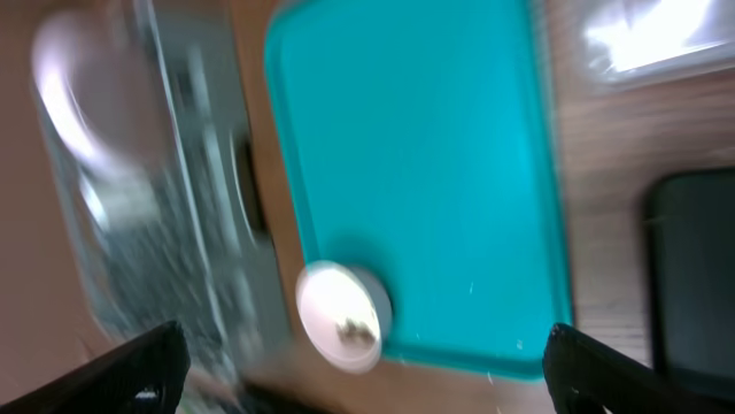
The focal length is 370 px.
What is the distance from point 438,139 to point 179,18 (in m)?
0.375

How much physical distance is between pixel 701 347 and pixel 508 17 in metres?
0.296

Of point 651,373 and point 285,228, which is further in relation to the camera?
point 285,228

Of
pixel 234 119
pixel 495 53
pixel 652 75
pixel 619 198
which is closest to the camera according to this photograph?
pixel 652 75

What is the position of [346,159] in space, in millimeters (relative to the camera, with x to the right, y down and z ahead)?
(-21, -55, 444)

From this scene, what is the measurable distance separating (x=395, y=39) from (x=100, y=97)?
0.362m

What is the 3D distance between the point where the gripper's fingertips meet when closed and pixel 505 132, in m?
0.284

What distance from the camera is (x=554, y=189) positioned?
1.041 ft

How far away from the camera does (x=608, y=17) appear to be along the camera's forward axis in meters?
0.272

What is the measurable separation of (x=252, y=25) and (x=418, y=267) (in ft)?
1.264

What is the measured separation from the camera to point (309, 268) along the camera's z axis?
50.1cm

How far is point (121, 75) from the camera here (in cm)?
47.5

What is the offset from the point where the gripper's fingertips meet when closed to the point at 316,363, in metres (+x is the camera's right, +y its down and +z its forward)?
(-0.071, 0.200, 0.455)

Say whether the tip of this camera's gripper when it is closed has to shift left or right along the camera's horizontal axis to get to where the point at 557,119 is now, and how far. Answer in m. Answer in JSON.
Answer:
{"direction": "right", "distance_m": 0.160}

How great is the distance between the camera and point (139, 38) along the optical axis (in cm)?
49.1

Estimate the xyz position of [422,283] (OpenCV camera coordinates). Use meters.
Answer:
(0.064, 0.086, 0.412)

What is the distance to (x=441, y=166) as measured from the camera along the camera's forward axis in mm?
374

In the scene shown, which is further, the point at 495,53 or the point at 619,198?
the point at 495,53

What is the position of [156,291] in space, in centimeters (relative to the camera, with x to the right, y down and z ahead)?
(-35.3, 14.6, 62.9)

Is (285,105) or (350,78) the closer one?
(350,78)

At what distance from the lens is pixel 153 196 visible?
1.873 feet

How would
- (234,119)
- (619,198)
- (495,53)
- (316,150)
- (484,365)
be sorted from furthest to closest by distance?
(234,119) > (316,150) > (484,365) > (495,53) > (619,198)

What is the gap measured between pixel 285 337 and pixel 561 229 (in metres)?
0.412

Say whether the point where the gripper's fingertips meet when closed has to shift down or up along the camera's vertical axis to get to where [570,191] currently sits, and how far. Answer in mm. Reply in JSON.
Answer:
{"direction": "up", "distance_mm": 46}

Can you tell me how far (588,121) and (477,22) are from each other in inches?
5.02

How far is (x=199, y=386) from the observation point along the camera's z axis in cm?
69.1

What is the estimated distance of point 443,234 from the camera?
386 mm
